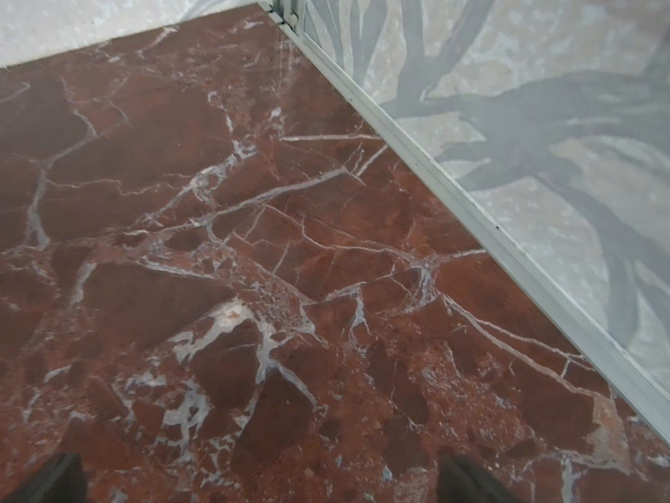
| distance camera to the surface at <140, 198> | 0.260 m |
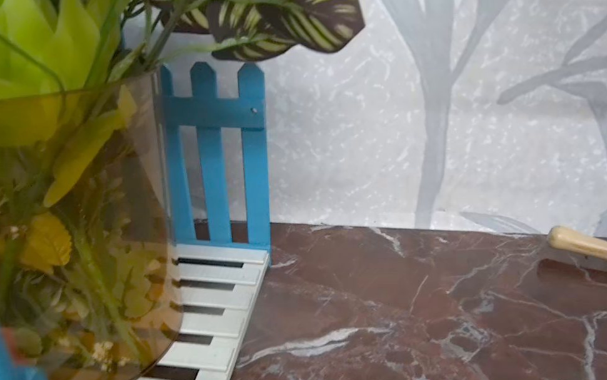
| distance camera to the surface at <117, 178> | 0.231 m |
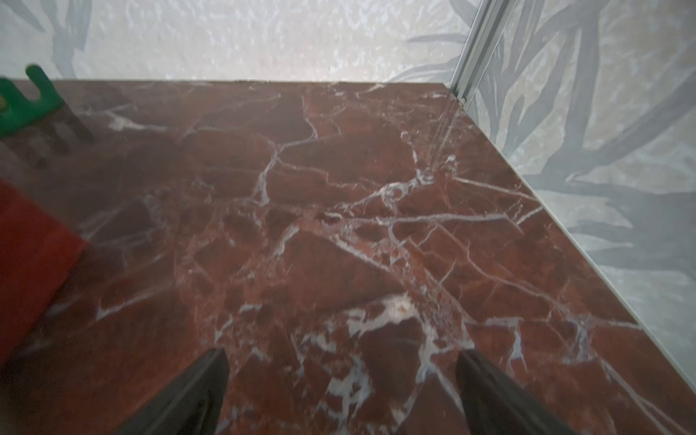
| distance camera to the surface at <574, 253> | 0.213 m |
